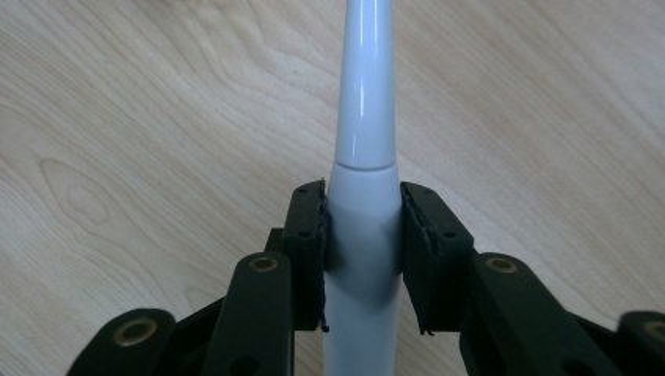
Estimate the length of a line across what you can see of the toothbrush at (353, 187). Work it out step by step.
Real span ≈ 1.7 cm
Edges: (329, 187), (398, 189)
Apparent span = √((398 − 329)² + (189 − 187)²) = 69 px
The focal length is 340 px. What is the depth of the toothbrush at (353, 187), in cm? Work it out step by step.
Distance = focal length × real span ÷ apparent span = 340 × 1.7 ÷ 69 = 8.4 cm
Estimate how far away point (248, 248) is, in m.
0.17
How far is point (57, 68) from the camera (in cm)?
16.9
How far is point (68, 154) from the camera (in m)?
0.17
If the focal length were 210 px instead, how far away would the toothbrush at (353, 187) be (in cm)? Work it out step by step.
Distance = focal length × real span ÷ apparent span = 210 × 1.7 ÷ 69 = 5.2 cm
